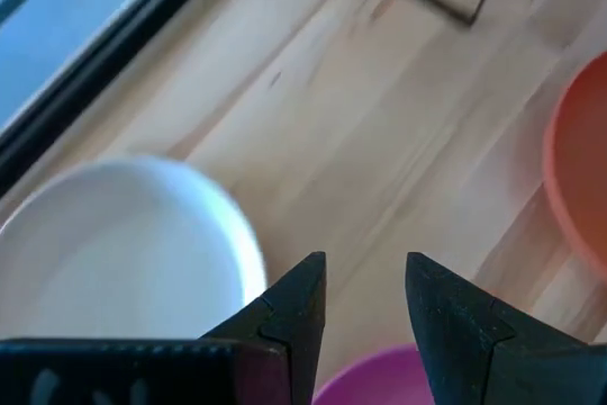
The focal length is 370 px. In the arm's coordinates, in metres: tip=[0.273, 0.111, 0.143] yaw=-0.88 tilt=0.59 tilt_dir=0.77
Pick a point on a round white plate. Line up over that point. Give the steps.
Round white plate: pixel (124, 258)
Going straight down, the gripper lands at: (365, 283)
Gap right in the image: about -0.180 m
Gap up in the image: about 0.019 m
Image right, in the arm's axes = (cos(yaw), sin(yaw)) = (cos(-0.88), sin(-0.88)) = (0.637, -0.771)
Image up, in the arm's axes = (-sin(yaw), cos(yaw)) = (0.771, 0.637)
Move = gap right * image right + gap up * image up = -0.180 * (0.637, -0.771) + 0.019 * (0.771, 0.637) = (-0.100, 0.151) m
Goal = tip + move = (0.273, 0.111) + (-0.100, 0.151) = (0.173, 0.262) m
Distance to move = sqrt((-0.100)^2 + 0.151^2) = 0.181 m
Lined up before moving (within 0.02 m)? 0.181 >= 0.02, so no
